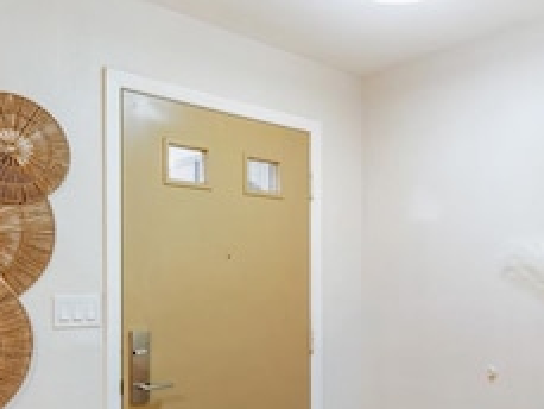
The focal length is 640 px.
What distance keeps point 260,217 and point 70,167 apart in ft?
2.73

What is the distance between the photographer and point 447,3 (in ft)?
8.47

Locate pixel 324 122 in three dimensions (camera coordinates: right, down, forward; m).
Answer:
(0.29, -0.40, 3.35)

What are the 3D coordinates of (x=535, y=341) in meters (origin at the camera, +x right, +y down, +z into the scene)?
(1.11, 0.57, 2.48)

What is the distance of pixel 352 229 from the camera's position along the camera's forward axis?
339 cm

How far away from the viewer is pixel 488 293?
8.88 ft

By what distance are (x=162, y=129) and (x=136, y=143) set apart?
13cm

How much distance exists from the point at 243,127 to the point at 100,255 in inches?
34.4

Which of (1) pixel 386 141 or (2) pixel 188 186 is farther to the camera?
(1) pixel 386 141

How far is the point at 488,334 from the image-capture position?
106 inches

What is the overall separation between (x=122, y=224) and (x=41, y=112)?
468mm

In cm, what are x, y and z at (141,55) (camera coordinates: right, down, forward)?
(-48, -56, 280)

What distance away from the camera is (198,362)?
2.76m

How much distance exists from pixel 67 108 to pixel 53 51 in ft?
0.66

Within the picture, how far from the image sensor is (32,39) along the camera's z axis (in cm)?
256

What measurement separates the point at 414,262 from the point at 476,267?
38cm

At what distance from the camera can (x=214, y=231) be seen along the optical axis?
113 inches

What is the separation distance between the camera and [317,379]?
312 centimetres

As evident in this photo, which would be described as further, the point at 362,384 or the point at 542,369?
the point at 362,384

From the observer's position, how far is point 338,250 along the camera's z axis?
3321mm

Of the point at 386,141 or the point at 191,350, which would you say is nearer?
the point at 191,350
